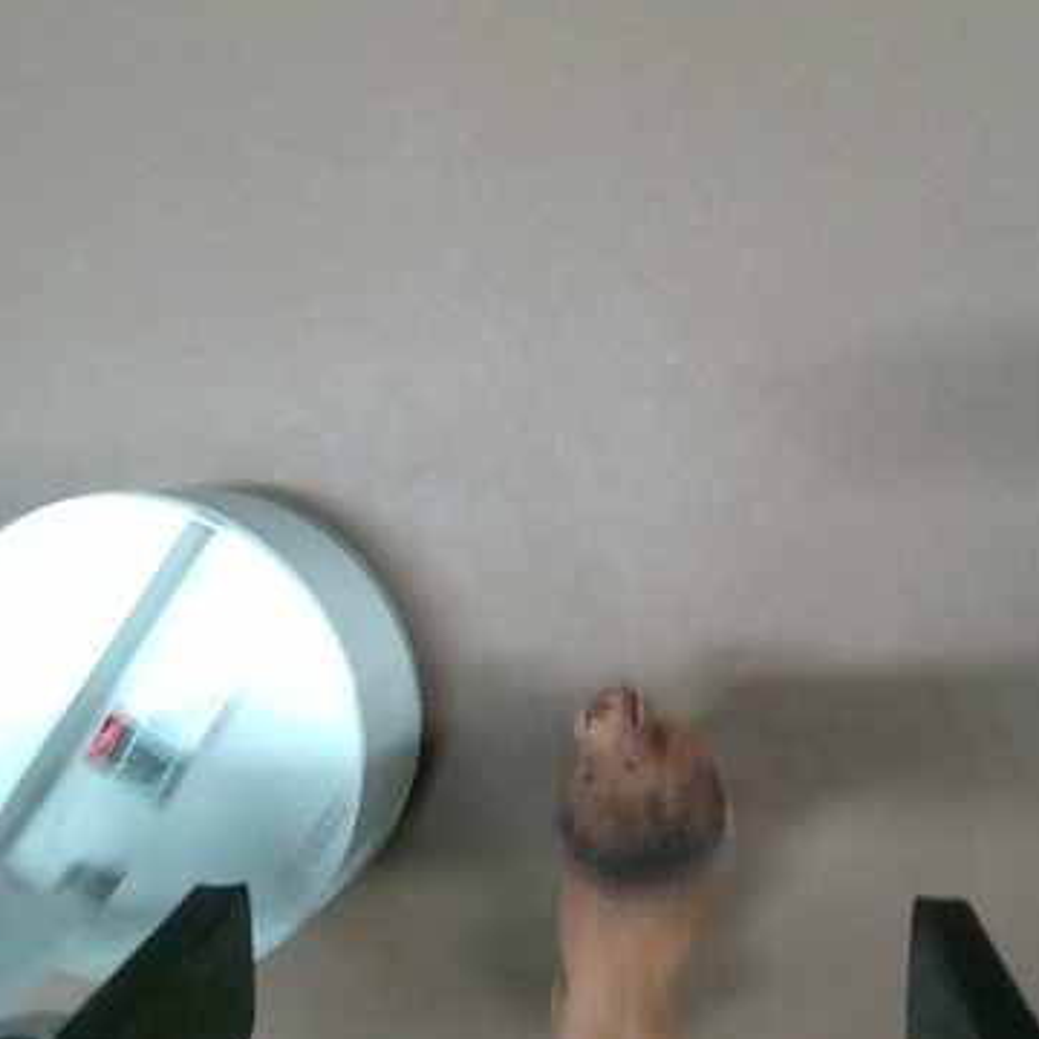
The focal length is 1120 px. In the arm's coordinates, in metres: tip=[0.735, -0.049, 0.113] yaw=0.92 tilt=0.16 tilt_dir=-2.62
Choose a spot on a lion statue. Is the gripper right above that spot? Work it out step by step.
Lion statue: at (636, 916)
Where the gripper would land: (631, 867)
Gap right in the image ≈ 0.000 m
Gap up in the image ≈ -0.011 m
Image right, in the arm's axes = (cos(yaw), sin(yaw)) = (cos(0.92), sin(0.92)) = (0.606, 0.796)
Image up, in the arm's axes = (-sin(yaw), cos(yaw)) = (-0.796, 0.606)
Move = gap right × image right + gap up × image up = 0.000 × (0.606, 0.796) + (-0.011) × (-0.796, 0.606) = (0.009, -0.007) m
Target = tip + move = (0.735, -0.049) + (0.009, -0.007) = (0.744, -0.056) m
Length of the move = √(0.009² + (-0.007)²) = 0.011 m
Lined up (within 0.02 m)? 0.011 < 0.02, so yes
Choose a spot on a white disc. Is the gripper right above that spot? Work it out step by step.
White disc: at (157, 702)
Where the gripper would land: (631, 867)
Gap right in the image ≈ -0.123 m
Gap up in the image ≈ 0.022 m
Image right, in the arm's axes = (cos(yaw), sin(yaw)) = (cos(0.92), sin(0.92)) = (0.606, 0.796)
Image up, in the arm's axes = (-sin(yaw), cos(yaw)) = (-0.796, 0.606)
Move = gap right × image right + gap up × image up = -0.123 × (0.606, 0.796) + 0.022 × (-0.796, 0.606) = (-0.092, -0.085) m
Target = tip + move = (0.735, -0.049) + (-0.092, -0.085) = (0.643, -0.134) m
Length of the move = √((-0.092)² + (-0.085)²) = 0.125 m
Lined up (within 0.02 m)? 0.125 ≥ 0.02, so no
